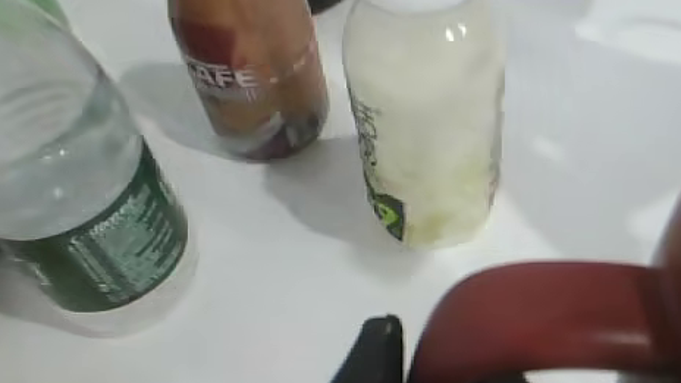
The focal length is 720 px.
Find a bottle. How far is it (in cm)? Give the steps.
Pixel: (426, 55)
Opposite edges: (348, 80), (504, 57)
Apparent size = sqrt((504 - 348)**2 + (80 - 57)**2) = 158 px
True size ~ 5.0 cm
Distance from the camera = focal length * true size / apparent size = 720 * 5.0 / 158 = 22.8 cm
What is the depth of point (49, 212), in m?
0.218
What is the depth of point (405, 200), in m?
0.267
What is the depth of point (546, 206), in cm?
30.9
